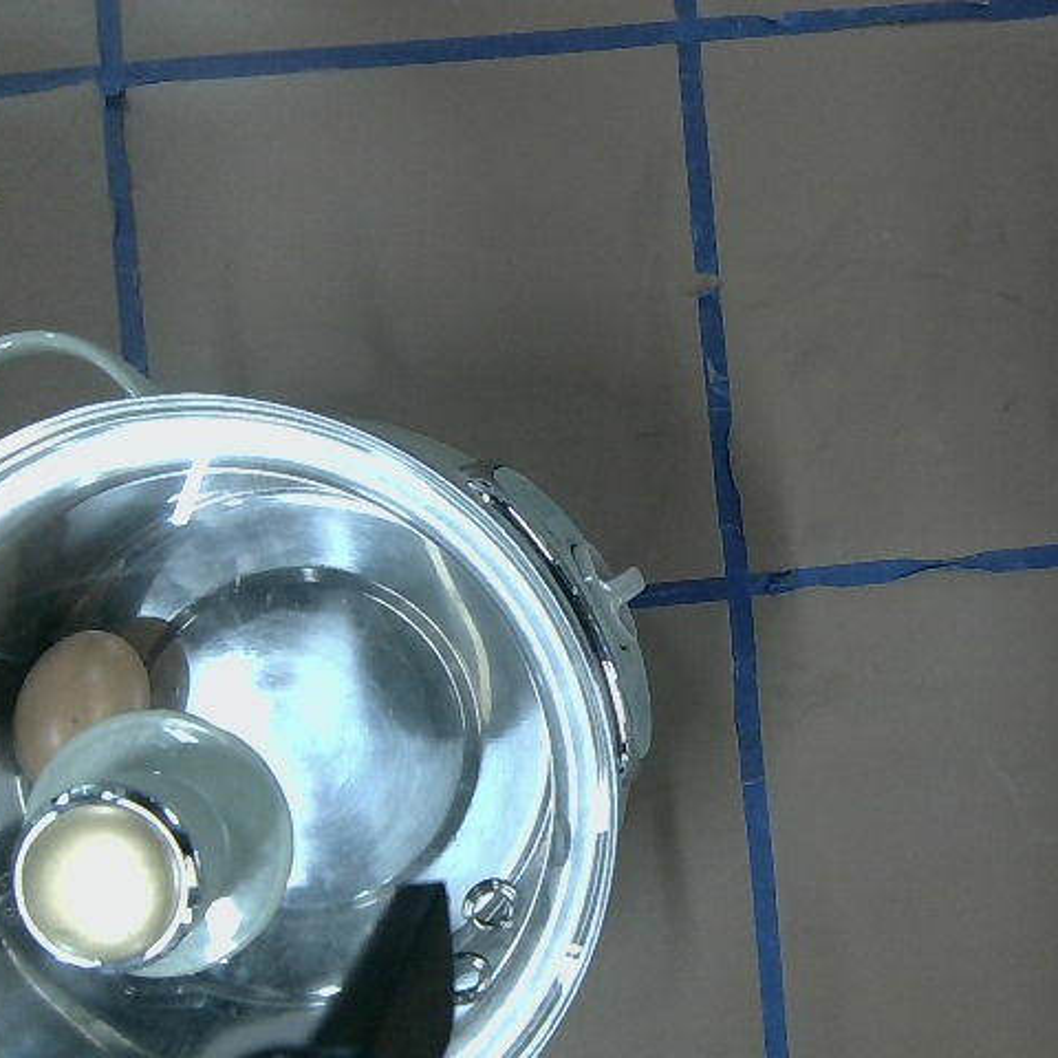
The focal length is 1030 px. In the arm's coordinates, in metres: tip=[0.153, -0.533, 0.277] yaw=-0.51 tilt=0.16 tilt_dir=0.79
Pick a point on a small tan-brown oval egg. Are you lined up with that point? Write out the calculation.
Small tan-brown oval egg: at (76, 677)
Spot straight below the gripper: (682, 696)
Error right in the image ≈ -0.212 m
Error up in the image ≈ 0.021 m
Image right, in the arm's axes = (cos(yaw), sin(yaw)) = (cos(-0.51), sin(-0.51)) = (0.873, -0.488)
Image up, in the arm's axes = (-sin(yaw), cos(yaw)) = (0.488, 0.873)
Move = error right * image right + error up * image up = -0.212 * (0.873, -0.488) + 0.021 * (0.488, 0.873) = (-0.175, 0.122) m
New position = tip + move = (0.153, -0.533) + (-0.175, 0.122) = (-0.022, -0.411) m
Distance to move = sqrt((-0.175)^2 + 0.122^2) = 0.213 m
Lined up (within 0.02 m)? 0.213 >= 0.02, so no
